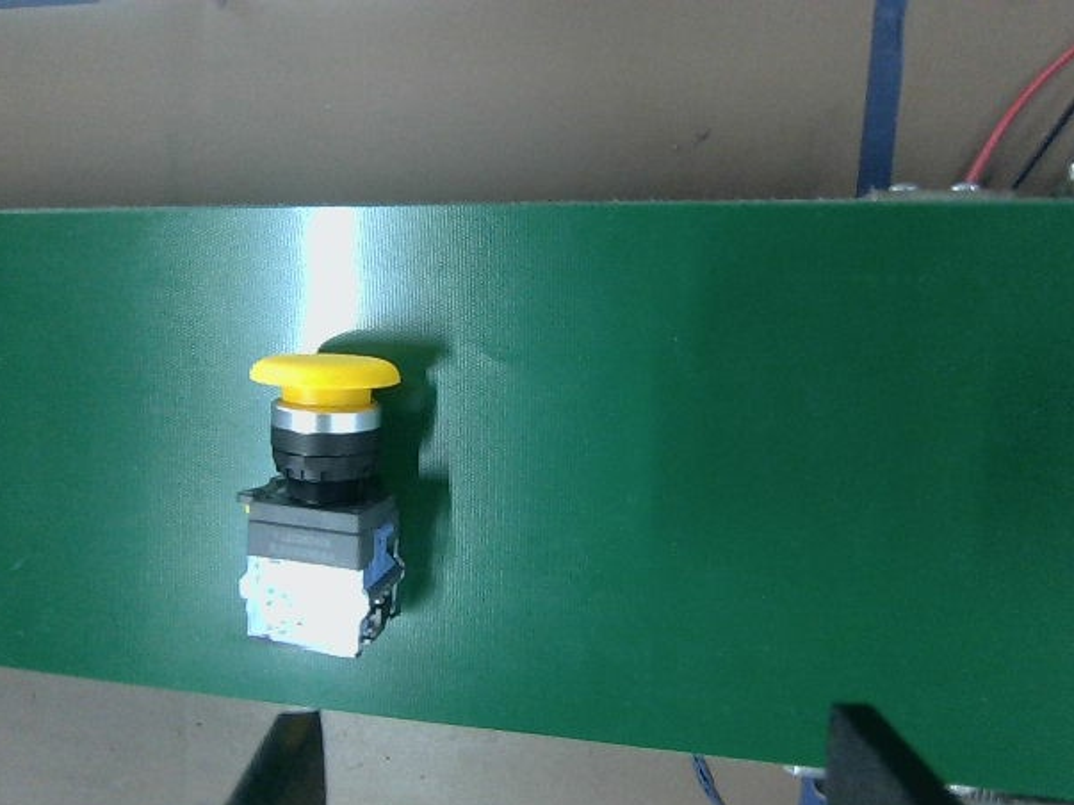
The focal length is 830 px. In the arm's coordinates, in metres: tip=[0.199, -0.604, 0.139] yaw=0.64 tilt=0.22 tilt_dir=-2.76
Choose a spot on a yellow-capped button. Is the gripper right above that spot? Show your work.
Yellow-capped button: at (325, 382)
Spot straight below the gripper: (607, 618)
Gap right in the picture ≈ -0.068 m
Gap up in the picture ≈ 0.067 m
Picture right, in the arm's axes = (cos(yaw), sin(yaw)) = (cos(0.64), sin(0.64)) = (0.802, 0.597)
Picture up, in the arm's axes = (-sin(yaw), cos(yaw)) = (-0.597, 0.802)
Move = gap right · picture right + gap up · picture up = -0.068 · (0.802, 0.597) + 0.067 · (-0.597, 0.802) = (-0.095, 0.013) m
New position = tip + move = (0.199, -0.604) + (-0.095, 0.013) = (0.104, -0.591) m
Length of the move = √((-0.095)² + 0.013²) = 0.096 m
Lined up (within 0.02 m)? 0.096 ≥ 0.02, so no
